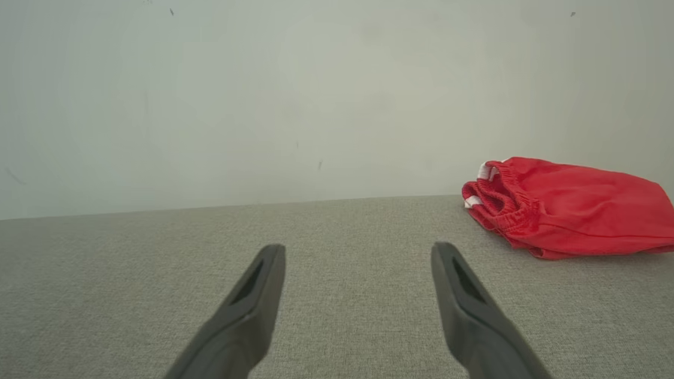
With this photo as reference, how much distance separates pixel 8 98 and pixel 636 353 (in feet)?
2.763

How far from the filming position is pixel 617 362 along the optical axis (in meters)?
0.189

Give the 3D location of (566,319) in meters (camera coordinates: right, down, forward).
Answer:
(0.150, 0.085, 0.222)

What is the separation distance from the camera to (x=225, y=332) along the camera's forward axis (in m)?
0.075

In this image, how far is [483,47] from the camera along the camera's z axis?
1.615ft

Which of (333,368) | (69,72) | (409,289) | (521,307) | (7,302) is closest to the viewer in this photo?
(333,368)

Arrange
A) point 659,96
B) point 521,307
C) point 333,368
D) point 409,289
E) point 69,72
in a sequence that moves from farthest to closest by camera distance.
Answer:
point 69,72 > point 659,96 > point 409,289 > point 521,307 > point 333,368

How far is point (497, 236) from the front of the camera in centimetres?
32.0

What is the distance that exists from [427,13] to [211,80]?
0.316m

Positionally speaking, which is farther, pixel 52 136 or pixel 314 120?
pixel 52 136

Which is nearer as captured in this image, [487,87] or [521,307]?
[521,307]

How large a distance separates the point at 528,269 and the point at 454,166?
0.989 feet

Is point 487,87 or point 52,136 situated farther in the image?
point 52,136

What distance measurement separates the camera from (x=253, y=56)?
53.8cm

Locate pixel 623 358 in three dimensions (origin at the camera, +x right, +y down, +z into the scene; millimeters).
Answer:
(167, 98, 191)

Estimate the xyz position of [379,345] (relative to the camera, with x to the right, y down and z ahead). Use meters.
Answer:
(0.026, 0.097, 0.221)

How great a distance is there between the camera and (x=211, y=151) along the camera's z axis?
0.598m

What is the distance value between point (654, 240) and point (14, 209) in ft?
3.036

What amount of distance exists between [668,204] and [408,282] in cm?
22.6

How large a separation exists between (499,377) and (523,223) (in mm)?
251

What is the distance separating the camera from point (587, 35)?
467mm

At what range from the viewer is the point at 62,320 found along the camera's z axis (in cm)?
27.6

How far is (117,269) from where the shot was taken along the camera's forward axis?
33.4 centimetres
